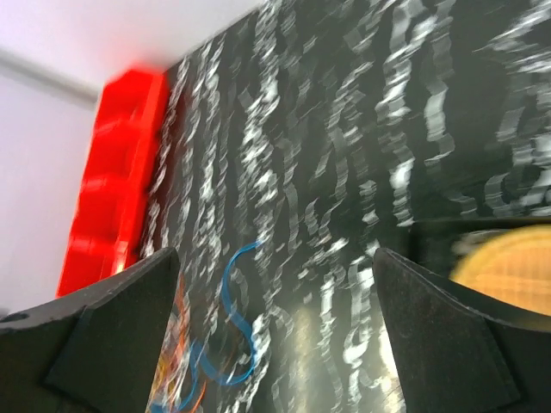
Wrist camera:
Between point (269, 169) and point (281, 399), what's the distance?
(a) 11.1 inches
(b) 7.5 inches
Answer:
a
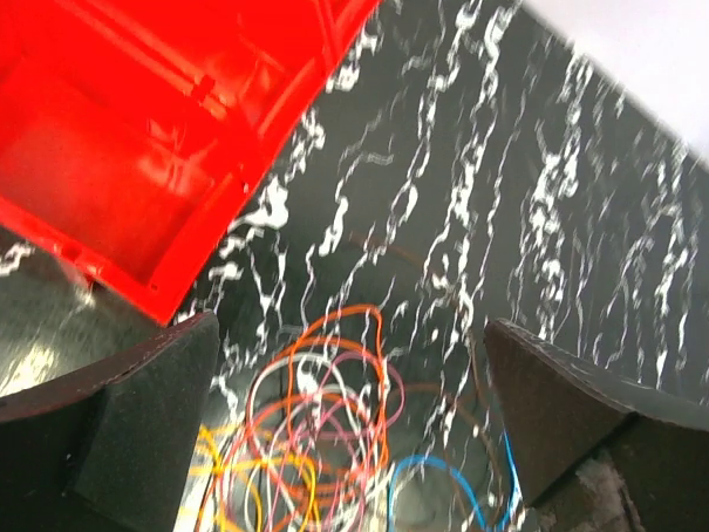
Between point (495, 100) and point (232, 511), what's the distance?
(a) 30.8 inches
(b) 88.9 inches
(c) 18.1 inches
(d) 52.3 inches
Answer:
c
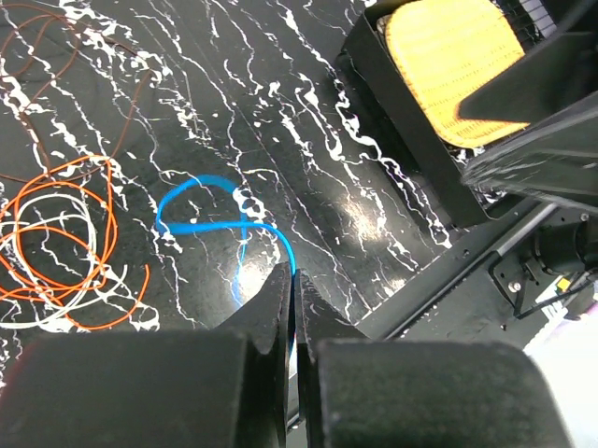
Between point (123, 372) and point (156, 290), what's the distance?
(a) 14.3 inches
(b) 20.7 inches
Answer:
a
